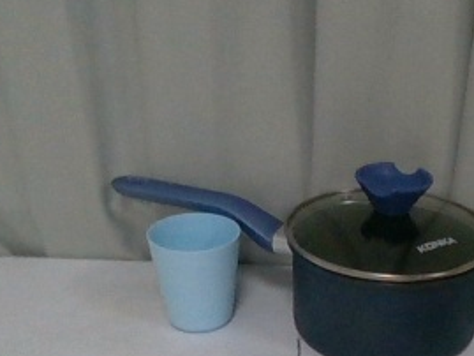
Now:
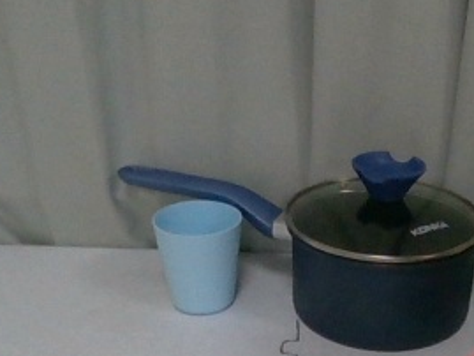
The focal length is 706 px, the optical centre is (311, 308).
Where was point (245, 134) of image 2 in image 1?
[244, 144]
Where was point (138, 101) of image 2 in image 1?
[132, 109]
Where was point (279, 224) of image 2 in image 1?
[279, 238]
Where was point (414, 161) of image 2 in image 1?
[420, 173]
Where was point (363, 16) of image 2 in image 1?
[368, 21]
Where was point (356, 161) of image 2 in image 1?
[360, 173]
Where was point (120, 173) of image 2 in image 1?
[114, 184]
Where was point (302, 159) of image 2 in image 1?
[303, 169]
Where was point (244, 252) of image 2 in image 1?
[243, 265]
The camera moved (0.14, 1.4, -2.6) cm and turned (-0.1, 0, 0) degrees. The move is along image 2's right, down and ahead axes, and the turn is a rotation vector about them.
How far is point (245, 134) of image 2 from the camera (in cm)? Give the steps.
Same point in image 1: (244, 144)
Lens distortion: small
With the camera's turn undone = (244, 144) rotated by (0.1, 0, 0) degrees = (244, 143)
Shift in y = 143 − 134 = 9 px, too small to triangulate
Depth ≈ 63.8 cm
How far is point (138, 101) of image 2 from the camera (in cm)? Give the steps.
Same point in image 1: (132, 109)
Lens distortion: small
With the camera's turn undone = (132, 109) rotated by (0.1, 0, 0) degrees = (132, 108)
Shift in y = 108 − 101 = 7 px, too small to triangulate
Depth ≈ 62.8 cm
